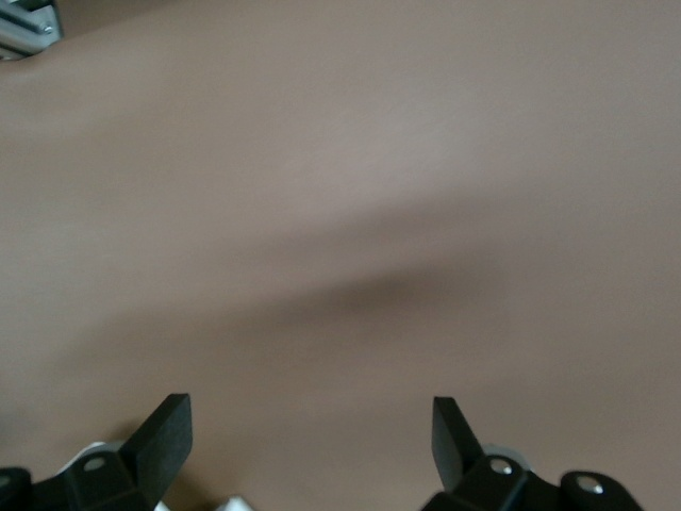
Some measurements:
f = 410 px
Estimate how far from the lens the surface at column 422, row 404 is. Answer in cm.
roughly 47.1 centimeters

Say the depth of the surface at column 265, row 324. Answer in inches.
roughly 18.7 inches

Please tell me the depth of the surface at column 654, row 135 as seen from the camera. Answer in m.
roughly 0.395 meters

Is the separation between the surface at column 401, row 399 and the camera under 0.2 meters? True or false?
false

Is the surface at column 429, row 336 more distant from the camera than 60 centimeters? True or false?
false

